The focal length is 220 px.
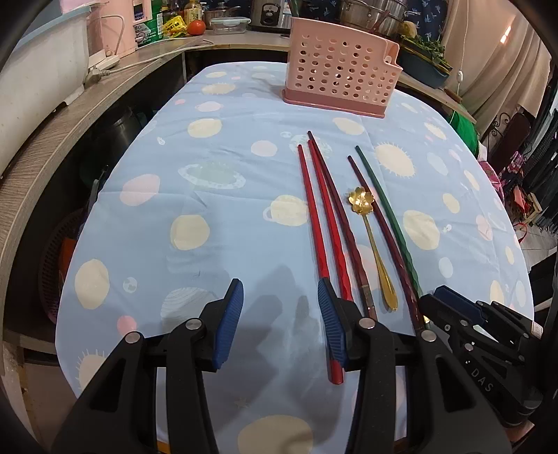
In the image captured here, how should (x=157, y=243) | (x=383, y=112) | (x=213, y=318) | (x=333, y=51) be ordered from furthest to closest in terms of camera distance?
1. (x=383, y=112)
2. (x=333, y=51)
3. (x=157, y=243)
4. (x=213, y=318)

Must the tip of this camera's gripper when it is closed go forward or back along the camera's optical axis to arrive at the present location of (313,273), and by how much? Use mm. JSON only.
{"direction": "forward", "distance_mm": 32}

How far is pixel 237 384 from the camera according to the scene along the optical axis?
4.48 inches

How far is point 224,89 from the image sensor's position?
31.8 centimetres

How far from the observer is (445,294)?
0.466 ft

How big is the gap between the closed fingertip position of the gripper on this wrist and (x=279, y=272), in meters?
0.030

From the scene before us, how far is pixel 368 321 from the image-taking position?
0.251 ft

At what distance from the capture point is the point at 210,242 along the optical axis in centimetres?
16.7

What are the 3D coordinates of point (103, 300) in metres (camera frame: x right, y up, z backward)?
(-0.148, -0.062, -0.126)

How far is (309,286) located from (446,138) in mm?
464

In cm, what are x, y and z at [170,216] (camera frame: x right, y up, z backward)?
(-9.8, 0.9, -17.5)

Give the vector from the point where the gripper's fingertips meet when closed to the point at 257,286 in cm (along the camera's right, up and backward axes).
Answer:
(-1.6, -0.9, -2.3)

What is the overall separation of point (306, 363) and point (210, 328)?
0.087m

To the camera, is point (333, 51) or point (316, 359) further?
point (333, 51)

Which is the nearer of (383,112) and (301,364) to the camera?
(301,364)

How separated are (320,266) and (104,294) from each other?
0.607 ft

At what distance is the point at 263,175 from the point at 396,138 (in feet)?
0.763

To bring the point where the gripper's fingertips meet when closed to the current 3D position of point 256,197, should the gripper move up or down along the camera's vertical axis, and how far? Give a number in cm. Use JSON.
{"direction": "up", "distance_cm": 6.1}

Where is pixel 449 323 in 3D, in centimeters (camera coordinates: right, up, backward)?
(12.9, -7.4, -11.2)

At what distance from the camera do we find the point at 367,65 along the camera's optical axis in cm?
23.7

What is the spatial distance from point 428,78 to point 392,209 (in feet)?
2.555

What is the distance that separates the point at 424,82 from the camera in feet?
1.796

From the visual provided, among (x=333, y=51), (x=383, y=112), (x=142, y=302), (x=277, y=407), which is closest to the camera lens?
(x=277, y=407)

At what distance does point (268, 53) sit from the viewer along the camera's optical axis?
1.543 ft

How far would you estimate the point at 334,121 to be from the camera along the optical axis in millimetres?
285

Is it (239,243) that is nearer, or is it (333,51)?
(239,243)

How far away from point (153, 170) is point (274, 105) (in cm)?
20.1
